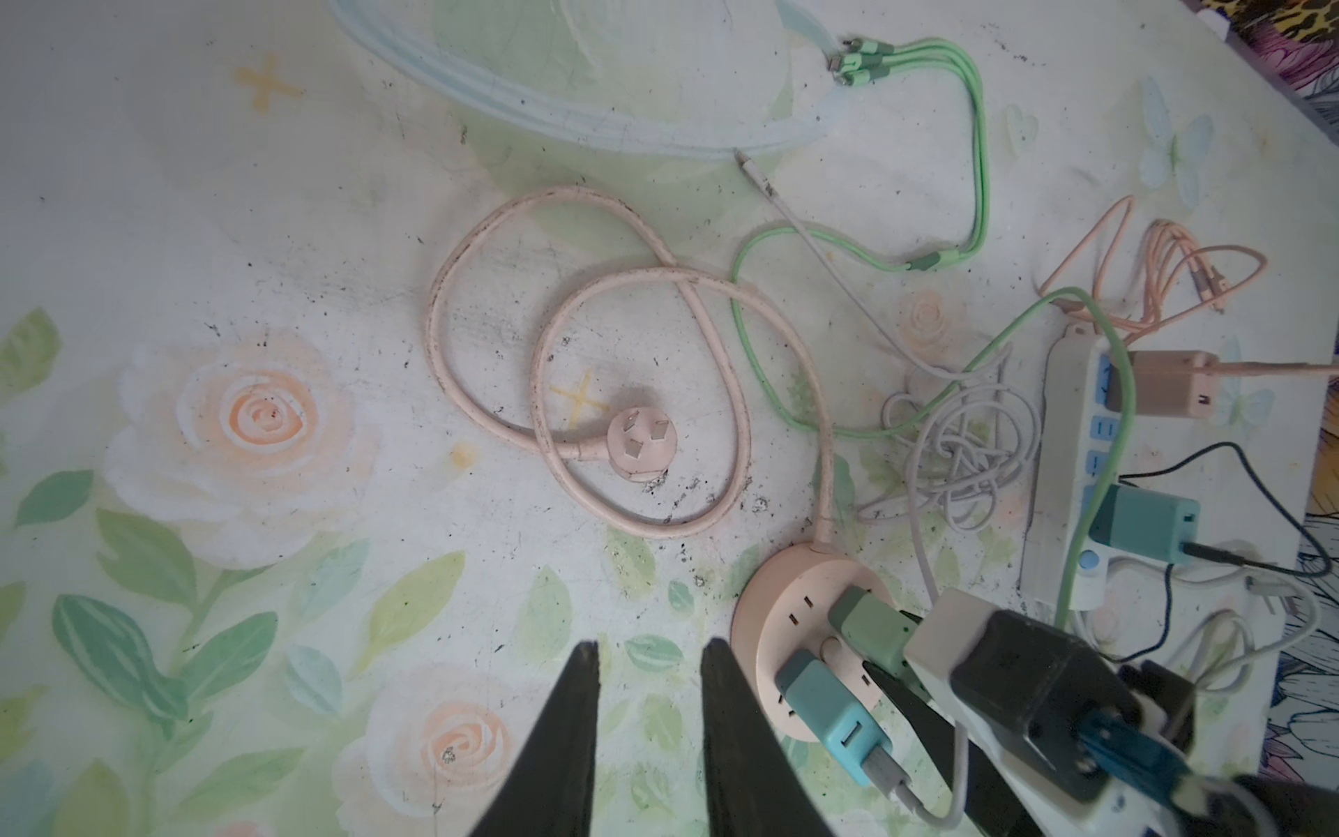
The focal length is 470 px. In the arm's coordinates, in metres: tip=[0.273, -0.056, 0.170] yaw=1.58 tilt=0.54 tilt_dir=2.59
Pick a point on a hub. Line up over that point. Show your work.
Hub: at (778, 602)
Where the gripper would land: (555, 503)
Offset right in the image: about 0.120 m
Offset up in the image: about -0.056 m
Image right, in the arm's axes = (cos(yaw), sin(yaw)) = (cos(1.58), sin(1.58)) = (-0.009, 1.000)
Image up, in the arm's axes = (-sin(yaw), cos(yaw)) = (-1.000, -0.009)
Move = offset right * image right + offset up * image up = 0.120 * (-0.009, 1.000) + (-0.056) * (-1.000, -0.009) = (0.055, 0.121) m
Goal = tip + move = (0.273, -0.056) + (0.055, 0.121) = (0.328, 0.065) m
Length of the move = sqrt(0.055^2 + 0.121^2) = 0.133 m
Lined up before the move (within 0.02 m)? 0.133 >= 0.02, so no
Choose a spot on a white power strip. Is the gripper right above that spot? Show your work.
White power strip: at (1072, 464)
Where the gripper would land: (555, 503)
Offset right in the image: about 0.368 m
Offset up in the image: about 0.004 m
Image right, in the arm's axes = (cos(yaw), sin(yaw)) = (cos(1.58), sin(1.58)) = (-0.009, 1.000)
Image up, in the arm's axes = (-sin(yaw), cos(yaw)) = (-1.000, -0.009)
Move = offset right * image right + offset up * image up = 0.368 * (-0.009, 1.000) + 0.004 * (-1.000, -0.009) = (-0.007, 0.368) m
Goal = tip + move = (0.273, -0.056) + (-0.007, 0.368) = (0.266, 0.312) m
Length of the move = sqrt((-0.007)^2 + 0.368^2) = 0.368 m
Lined up (within 0.02 m)? 0.368 >= 0.02, so no
